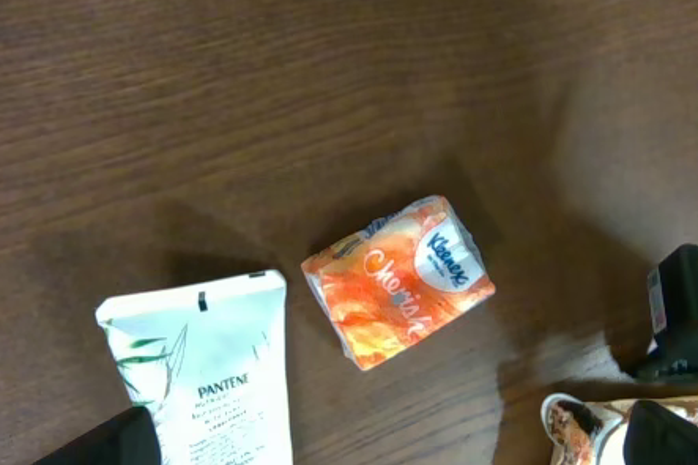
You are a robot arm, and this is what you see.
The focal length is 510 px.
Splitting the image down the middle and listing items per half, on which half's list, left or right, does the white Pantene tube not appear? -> right
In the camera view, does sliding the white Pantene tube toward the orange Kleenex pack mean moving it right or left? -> right
